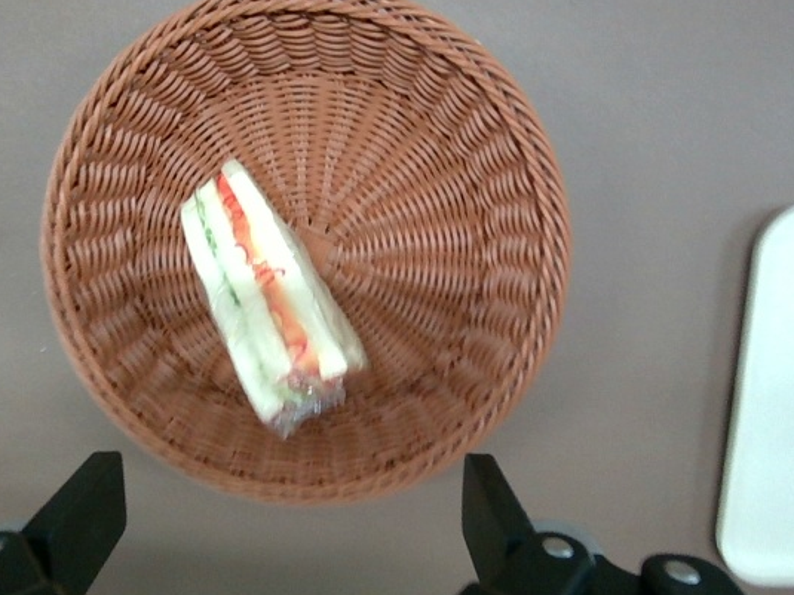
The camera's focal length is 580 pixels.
Is the sandwich farther from the right or left edge of the photo?
Answer:
right
Someone directly behind the camera, looking where it looks, wants to face the sandwich. Should they turn left or right?
Answer:
left
